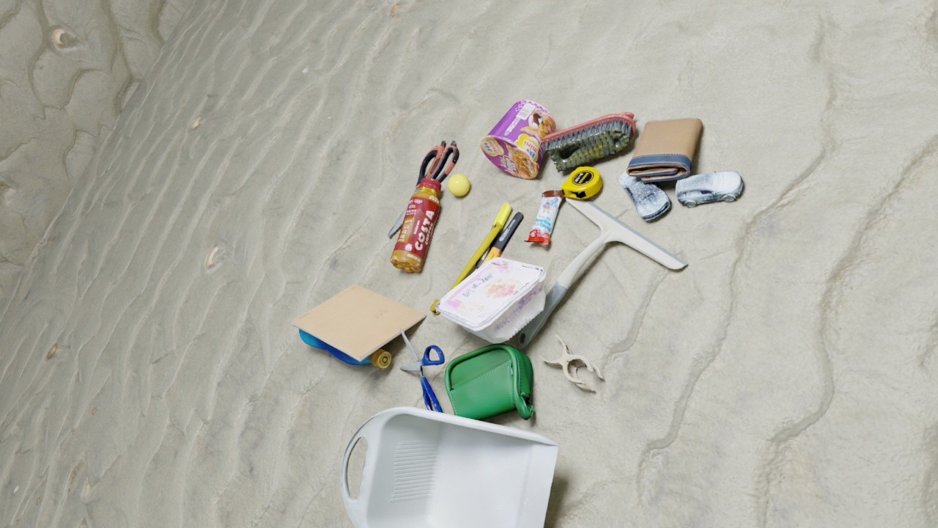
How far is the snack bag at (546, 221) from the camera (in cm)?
108.5
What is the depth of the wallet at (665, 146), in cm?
98.7
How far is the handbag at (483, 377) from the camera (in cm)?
98.8
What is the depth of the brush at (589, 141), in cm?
108.1
